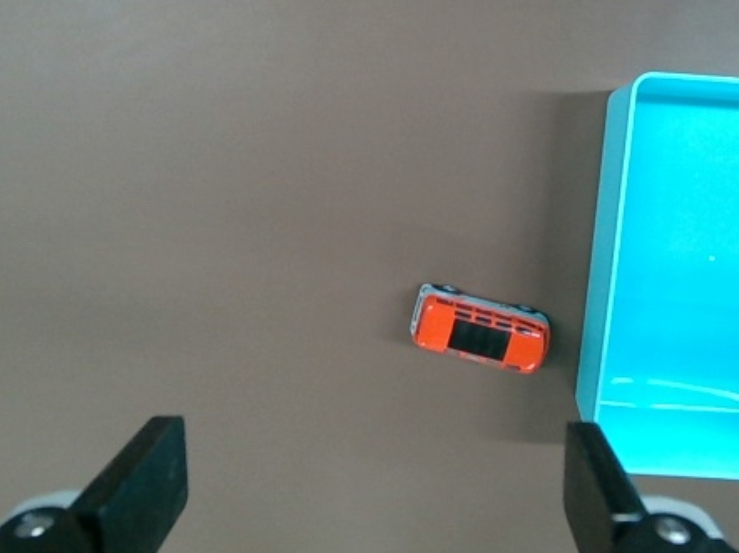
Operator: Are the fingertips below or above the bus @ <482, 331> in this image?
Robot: Below
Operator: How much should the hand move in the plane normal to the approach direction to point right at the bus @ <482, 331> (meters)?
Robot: right 0.065 and down 0.099
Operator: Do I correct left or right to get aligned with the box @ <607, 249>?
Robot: right
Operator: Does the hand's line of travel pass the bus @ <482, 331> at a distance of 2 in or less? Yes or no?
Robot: No
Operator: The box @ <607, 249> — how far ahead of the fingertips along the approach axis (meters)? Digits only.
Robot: 0.362
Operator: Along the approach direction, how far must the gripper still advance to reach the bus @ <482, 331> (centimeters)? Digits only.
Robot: 38.3
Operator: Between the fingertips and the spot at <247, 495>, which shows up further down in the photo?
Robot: The spot at <247, 495>
